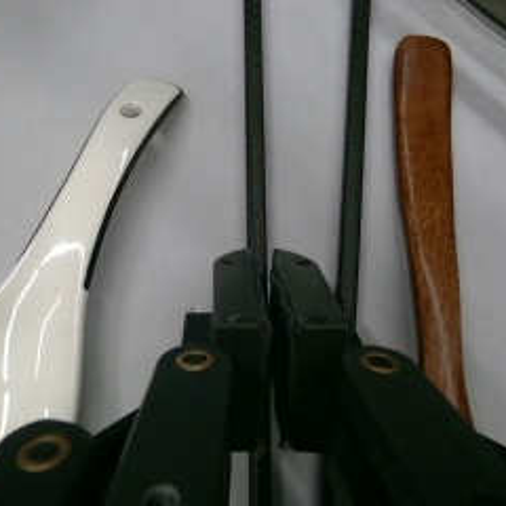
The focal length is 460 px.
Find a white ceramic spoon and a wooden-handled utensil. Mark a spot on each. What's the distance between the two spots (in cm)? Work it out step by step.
White ceramic spoon: at (11, 348), depth ≈ 10.0 cm
Wooden-handled utensil: at (426, 211), depth ≈ 11.3 cm
Gap across the image ≈ 10.2 cm
Depth gap = 11.3 - 10.0 = 1.3 cm
Distance = √(gap across the image² + depth gap²) = √(10.2² + 1.3²) = 10.3 cm
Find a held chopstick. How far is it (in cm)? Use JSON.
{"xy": [254, 127], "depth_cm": 13.3}
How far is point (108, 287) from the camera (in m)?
0.116
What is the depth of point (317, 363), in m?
0.070
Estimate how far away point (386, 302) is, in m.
0.113
